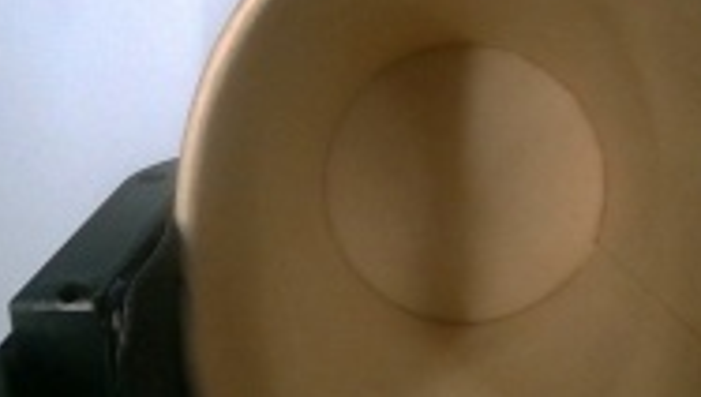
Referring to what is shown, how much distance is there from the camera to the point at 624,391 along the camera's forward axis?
0.107 meters

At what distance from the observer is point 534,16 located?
0.115 metres

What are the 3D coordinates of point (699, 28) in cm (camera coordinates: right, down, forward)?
(3.8, -1.8, 8.5)

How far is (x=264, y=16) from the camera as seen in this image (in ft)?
0.253

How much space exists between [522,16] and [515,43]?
0.058 feet

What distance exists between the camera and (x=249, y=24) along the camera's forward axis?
7.6 centimetres

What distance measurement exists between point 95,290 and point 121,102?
29.5 centimetres

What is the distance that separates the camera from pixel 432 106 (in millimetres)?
148

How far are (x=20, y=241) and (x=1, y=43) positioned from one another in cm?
8.5

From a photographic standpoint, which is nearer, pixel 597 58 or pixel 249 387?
pixel 249 387

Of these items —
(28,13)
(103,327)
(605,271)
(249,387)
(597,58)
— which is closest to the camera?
(103,327)

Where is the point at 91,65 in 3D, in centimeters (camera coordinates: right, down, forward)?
(-10.9, -5.7, 35.0)

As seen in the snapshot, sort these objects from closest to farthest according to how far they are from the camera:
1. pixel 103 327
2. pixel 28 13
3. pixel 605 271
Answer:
1. pixel 103 327
2. pixel 605 271
3. pixel 28 13

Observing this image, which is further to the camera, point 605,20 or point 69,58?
point 69,58

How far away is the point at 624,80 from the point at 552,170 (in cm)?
3.5

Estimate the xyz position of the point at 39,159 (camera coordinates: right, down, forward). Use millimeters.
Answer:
(-131, -17, 354)

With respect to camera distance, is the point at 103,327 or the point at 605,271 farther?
the point at 605,271

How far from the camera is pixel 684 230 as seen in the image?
0.109 meters

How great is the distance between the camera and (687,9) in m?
0.084

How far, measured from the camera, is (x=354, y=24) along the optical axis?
10.1 centimetres

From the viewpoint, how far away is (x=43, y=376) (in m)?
0.070

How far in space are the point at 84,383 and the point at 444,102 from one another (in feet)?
0.305
